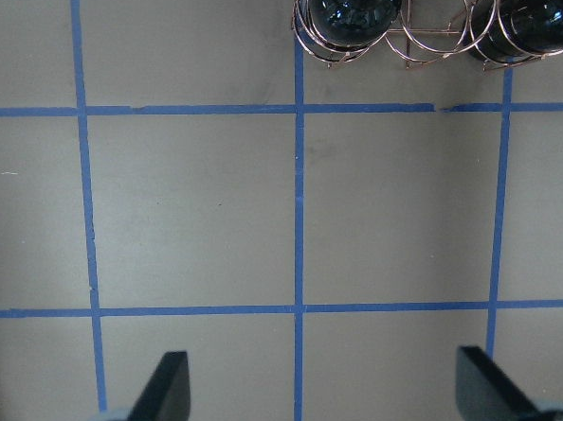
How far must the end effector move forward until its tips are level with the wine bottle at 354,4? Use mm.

163 millimetres.

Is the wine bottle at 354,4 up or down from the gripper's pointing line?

Up.

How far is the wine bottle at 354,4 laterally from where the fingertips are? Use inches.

Right: 1.4 inches.

